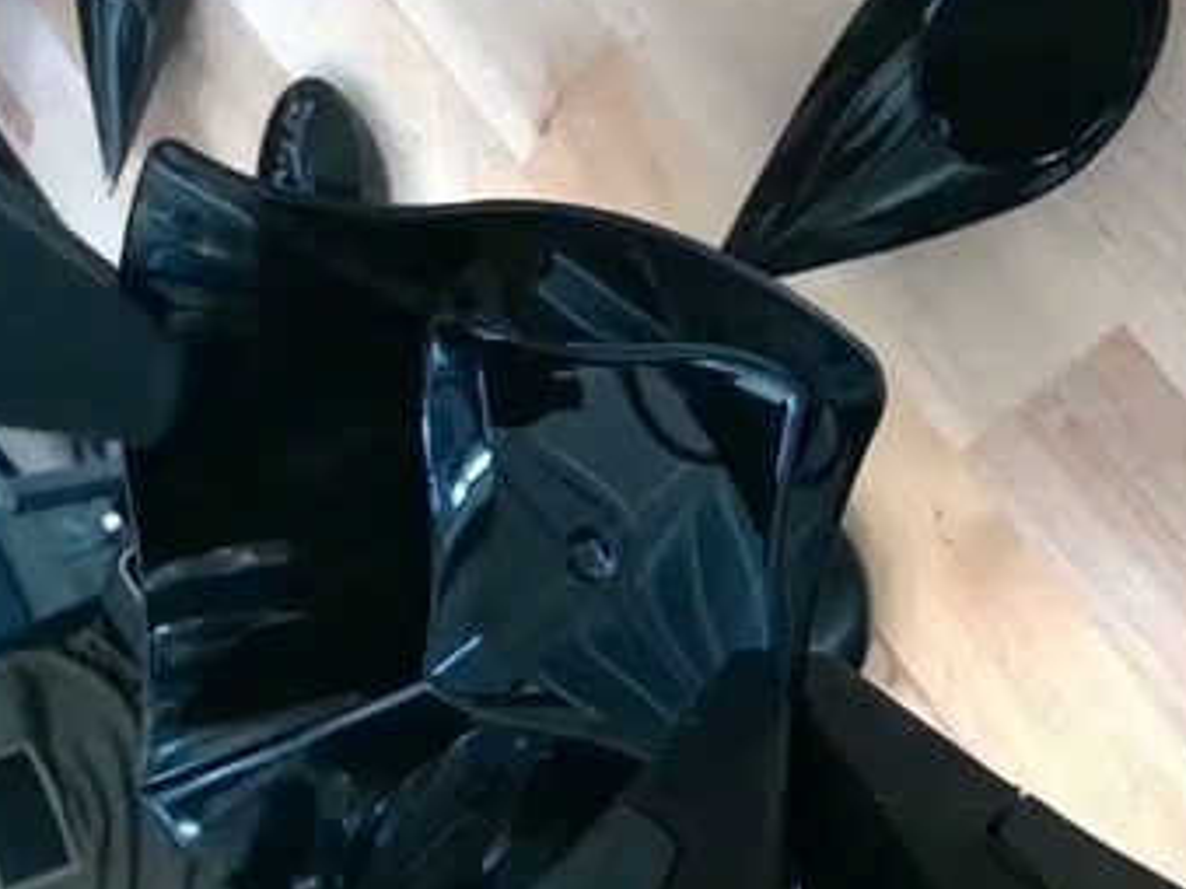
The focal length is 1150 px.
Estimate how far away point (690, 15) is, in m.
0.24
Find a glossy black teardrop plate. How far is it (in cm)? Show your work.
Location: (974, 89)
Edge pixels: (847, 29), (1070, 173)
Apparent size = sqrt((1070 - 847)**2 + (173 - 29)**2) = 265 px
Actual size ~ 4.7 cm
Distance from the camera = focal length * actual size / apparent size = 1150 * 4.7 / 265 = 20.4 cm
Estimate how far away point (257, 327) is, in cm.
12.8
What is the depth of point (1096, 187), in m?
0.20
